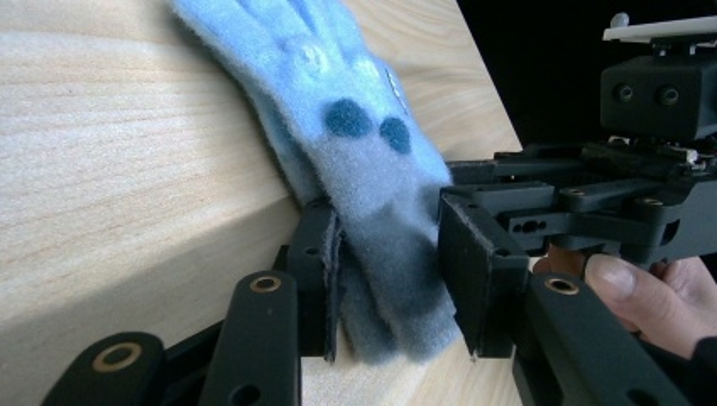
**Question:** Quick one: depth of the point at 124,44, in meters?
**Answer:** approximately 0.085 m

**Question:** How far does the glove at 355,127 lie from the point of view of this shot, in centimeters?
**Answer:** approximately 10.4 cm

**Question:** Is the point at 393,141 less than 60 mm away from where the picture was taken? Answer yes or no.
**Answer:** no

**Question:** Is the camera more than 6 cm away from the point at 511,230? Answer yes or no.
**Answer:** yes

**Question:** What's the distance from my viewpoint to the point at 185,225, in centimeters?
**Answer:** approximately 8.2 cm

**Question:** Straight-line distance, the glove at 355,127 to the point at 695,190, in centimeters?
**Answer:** approximately 10.7 cm

